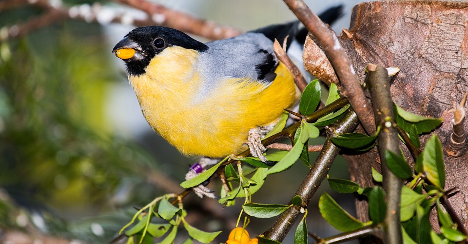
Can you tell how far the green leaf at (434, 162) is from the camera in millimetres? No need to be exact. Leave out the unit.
299
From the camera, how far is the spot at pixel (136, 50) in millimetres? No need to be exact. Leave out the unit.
417
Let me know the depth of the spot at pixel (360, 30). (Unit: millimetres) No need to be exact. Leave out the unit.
372
